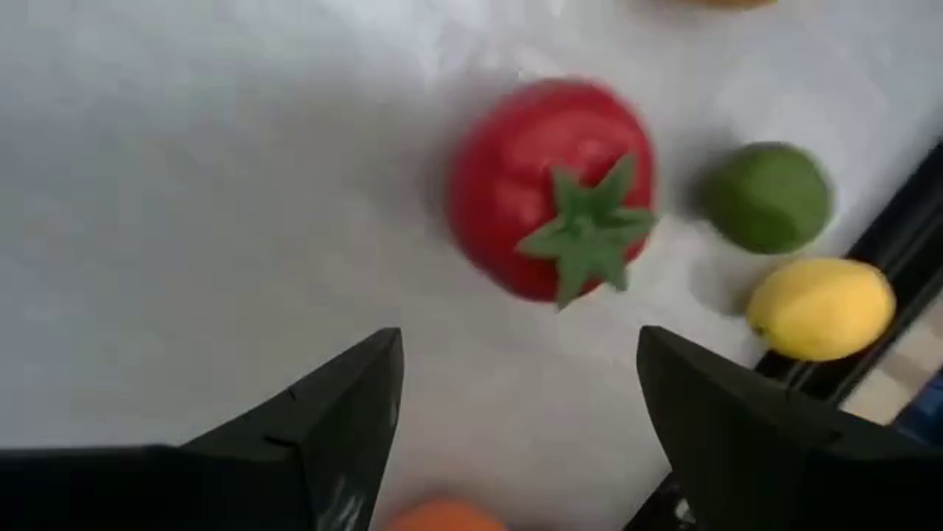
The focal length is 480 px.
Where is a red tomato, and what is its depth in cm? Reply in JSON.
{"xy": [553, 192], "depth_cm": 14.5}
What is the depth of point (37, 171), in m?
0.15
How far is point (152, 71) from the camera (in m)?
0.15
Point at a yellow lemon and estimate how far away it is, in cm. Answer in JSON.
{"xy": [819, 307], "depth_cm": 22.9}
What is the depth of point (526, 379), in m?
0.25
